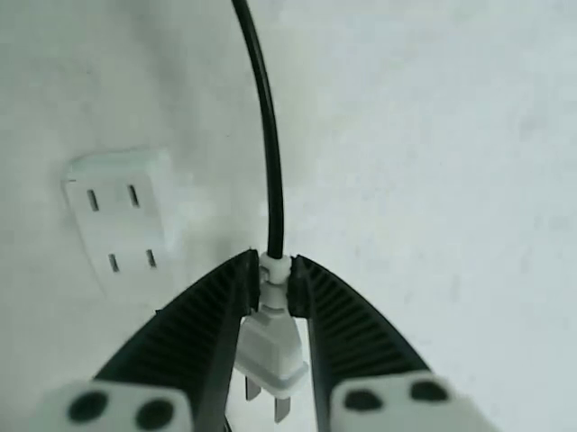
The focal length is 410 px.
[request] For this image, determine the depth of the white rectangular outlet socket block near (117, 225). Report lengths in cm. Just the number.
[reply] 14.8
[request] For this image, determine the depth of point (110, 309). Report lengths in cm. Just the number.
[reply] 15.9
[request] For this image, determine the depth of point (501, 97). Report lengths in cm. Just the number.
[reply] 14.1
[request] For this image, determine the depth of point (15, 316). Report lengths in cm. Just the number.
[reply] 15.8
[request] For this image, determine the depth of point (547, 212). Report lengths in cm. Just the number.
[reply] 15.5
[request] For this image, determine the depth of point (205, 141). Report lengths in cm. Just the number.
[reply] 14.1
